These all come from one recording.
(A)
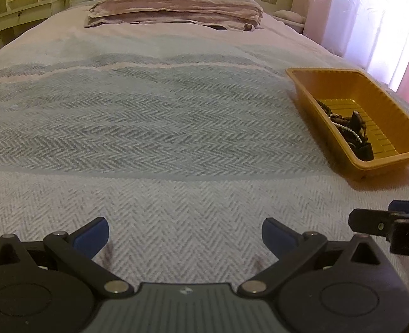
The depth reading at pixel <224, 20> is 34 inches.
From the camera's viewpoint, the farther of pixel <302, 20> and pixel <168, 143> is pixel <302, 20>.
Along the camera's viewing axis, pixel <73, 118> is 11 inches out.
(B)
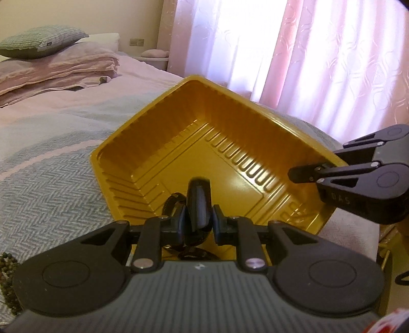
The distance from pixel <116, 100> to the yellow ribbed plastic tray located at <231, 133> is 16 inches.
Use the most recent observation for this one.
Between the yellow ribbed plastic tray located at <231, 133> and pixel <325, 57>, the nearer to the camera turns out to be the yellow ribbed plastic tray located at <231, 133>.
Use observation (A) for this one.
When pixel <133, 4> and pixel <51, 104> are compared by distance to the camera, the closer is pixel <51, 104>.
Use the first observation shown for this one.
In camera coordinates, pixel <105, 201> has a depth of 7 inches.
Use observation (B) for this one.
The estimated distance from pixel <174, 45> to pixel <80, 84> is 51 inches.
